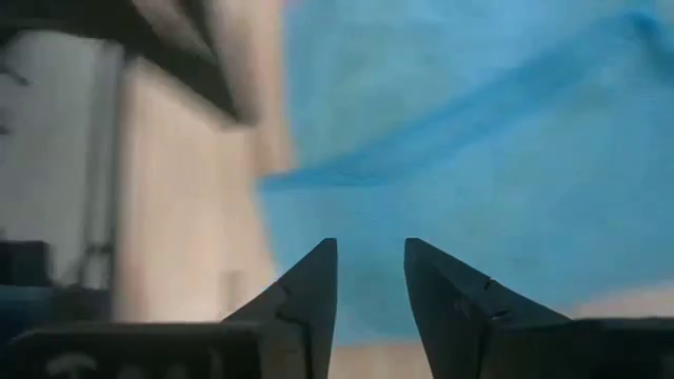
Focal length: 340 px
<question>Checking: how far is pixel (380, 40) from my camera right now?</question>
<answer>Maybe 20 cm.</answer>
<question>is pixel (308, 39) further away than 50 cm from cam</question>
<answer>nope</answer>
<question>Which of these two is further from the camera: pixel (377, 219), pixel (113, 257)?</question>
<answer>Looks like pixel (113, 257).</answer>
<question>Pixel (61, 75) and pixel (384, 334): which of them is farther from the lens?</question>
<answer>Pixel (61, 75) is the farther one.</answer>
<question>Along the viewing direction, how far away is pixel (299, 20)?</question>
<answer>It's roughly 24 cm from the lens.</answer>
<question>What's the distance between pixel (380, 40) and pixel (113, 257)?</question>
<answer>Estimated: 25 cm.</answer>
